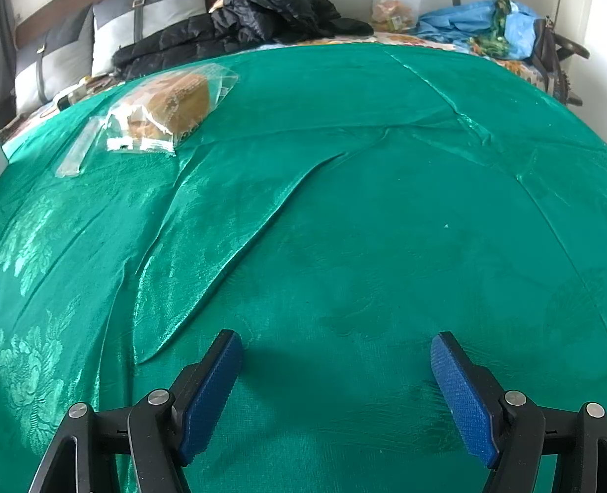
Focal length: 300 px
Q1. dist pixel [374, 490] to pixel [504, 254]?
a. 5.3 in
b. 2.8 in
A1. a

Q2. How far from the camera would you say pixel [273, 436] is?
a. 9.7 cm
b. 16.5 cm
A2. a

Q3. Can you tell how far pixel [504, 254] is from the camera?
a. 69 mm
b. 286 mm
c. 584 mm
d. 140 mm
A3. d

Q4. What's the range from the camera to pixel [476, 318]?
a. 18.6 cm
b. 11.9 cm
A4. b

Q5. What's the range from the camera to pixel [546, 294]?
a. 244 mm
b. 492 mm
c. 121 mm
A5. c

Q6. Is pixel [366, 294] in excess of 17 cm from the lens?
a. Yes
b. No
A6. b

